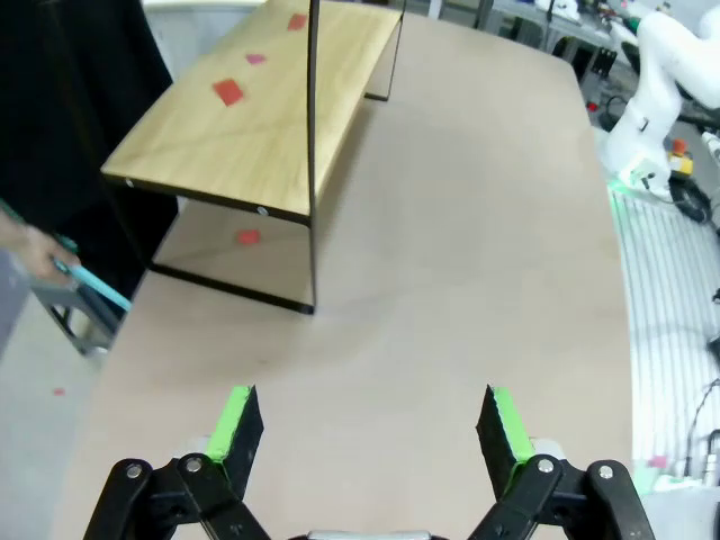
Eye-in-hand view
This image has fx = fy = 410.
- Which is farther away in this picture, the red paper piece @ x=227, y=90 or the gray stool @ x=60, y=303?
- Probably the gray stool.
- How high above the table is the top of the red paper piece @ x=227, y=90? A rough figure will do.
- It reaches 0.16 m.
